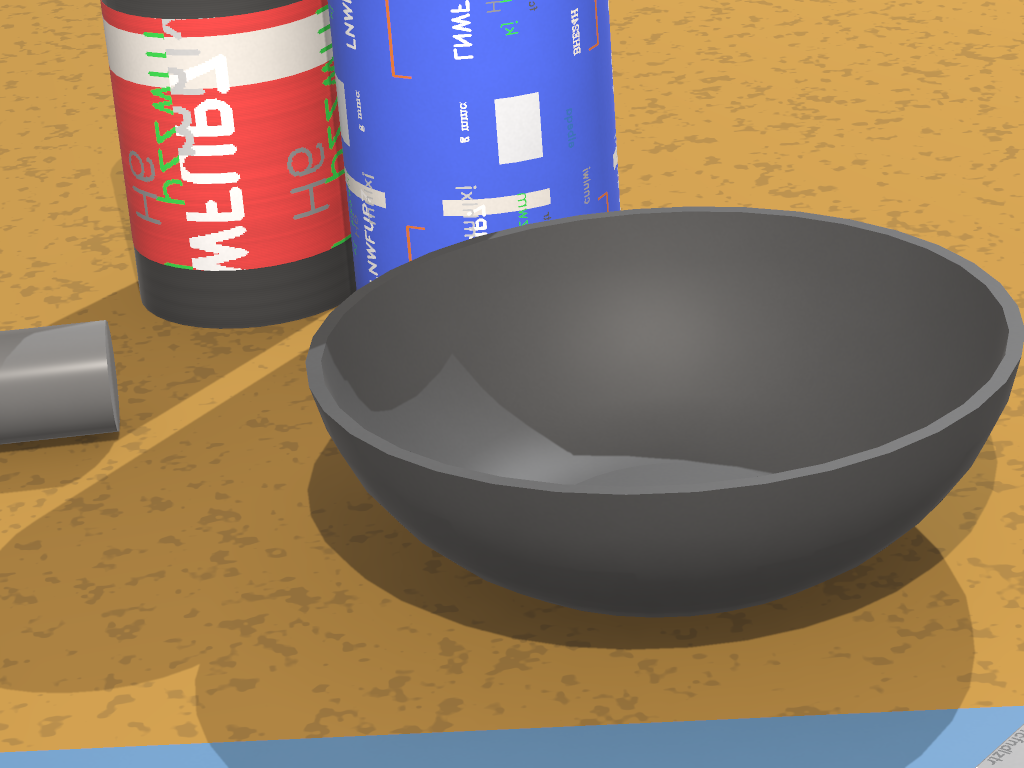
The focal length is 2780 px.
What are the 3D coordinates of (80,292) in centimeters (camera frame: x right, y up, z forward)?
(-10.8, 2.3, 69.2)

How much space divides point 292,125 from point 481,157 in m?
0.061

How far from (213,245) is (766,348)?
14.5 cm

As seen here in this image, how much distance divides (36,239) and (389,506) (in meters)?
0.252

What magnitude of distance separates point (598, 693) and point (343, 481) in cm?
10.6

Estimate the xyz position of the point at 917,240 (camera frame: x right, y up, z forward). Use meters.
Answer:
(0.083, 0.029, 0.565)

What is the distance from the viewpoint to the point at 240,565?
1.810 feet

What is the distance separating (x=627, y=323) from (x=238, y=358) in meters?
0.105

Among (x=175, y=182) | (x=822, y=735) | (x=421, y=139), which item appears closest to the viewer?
(x=822, y=735)

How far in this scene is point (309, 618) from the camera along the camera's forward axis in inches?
20.86

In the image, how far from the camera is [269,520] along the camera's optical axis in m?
0.569

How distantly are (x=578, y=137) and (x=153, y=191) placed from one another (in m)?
0.108

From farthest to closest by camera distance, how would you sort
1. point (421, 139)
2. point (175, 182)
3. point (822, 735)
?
point (175, 182), point (421, 139), point (822, 735)

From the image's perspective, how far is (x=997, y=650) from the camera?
501 mm

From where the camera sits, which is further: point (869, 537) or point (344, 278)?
point (344, 278)

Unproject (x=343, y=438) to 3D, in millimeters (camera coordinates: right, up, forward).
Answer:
(-31, -10, 505)

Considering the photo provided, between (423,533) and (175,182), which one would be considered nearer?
(423,533)

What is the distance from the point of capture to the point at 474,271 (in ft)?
1.906

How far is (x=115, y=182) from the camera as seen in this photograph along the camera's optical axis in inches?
30.14

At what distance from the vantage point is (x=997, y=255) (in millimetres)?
672

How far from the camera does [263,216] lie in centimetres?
65.3

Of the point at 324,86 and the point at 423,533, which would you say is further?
the point at 324,86

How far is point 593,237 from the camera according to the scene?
1.935 ft
